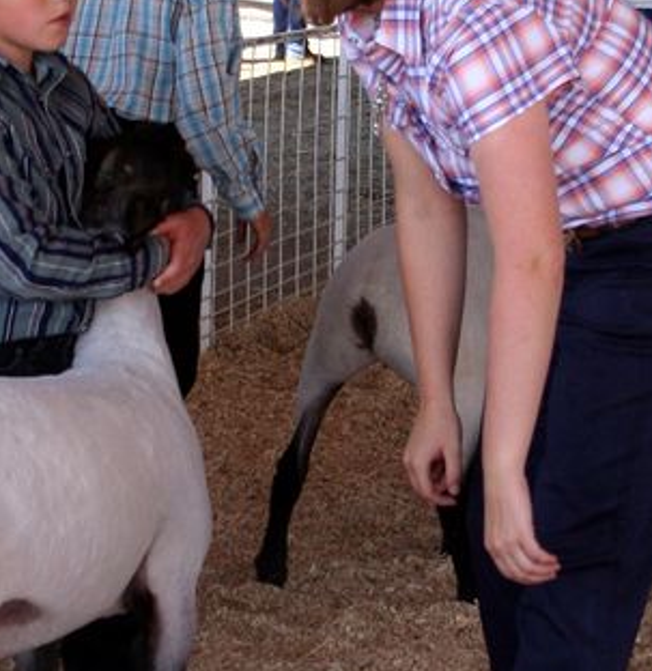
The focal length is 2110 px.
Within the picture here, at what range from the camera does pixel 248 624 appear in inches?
198

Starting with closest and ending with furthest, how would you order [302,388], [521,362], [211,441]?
[521,362]
[302,388]
[211,441]

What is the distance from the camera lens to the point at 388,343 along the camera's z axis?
5.36 meters

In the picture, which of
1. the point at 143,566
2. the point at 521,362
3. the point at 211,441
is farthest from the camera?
the point at 211,441

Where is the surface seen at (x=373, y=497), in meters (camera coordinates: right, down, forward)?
(0.14, 0.47, 6.16)

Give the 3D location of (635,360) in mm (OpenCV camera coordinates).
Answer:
(427, 35, 2940)

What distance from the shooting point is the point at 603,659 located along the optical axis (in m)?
3.01

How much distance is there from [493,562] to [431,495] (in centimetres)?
17

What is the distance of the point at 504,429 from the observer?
2811mm

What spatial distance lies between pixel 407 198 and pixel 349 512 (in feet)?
9.69

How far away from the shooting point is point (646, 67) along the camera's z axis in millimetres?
2870

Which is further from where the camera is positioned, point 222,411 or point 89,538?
point 222,411

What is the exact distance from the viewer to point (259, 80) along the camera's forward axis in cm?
1052

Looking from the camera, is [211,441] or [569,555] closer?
[569,555]

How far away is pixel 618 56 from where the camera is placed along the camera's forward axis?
9.31ft

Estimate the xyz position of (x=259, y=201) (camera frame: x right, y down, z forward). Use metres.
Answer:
(-0.15, -0.31, 4.87)

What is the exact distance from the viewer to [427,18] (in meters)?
2.76

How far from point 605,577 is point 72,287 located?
916 mm

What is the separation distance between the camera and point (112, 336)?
3430 mm

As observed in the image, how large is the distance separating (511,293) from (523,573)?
0.40 meters

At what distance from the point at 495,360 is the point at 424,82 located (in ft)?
1.23

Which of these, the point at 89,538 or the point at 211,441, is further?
the point at 211,441

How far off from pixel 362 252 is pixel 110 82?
3.07 ft
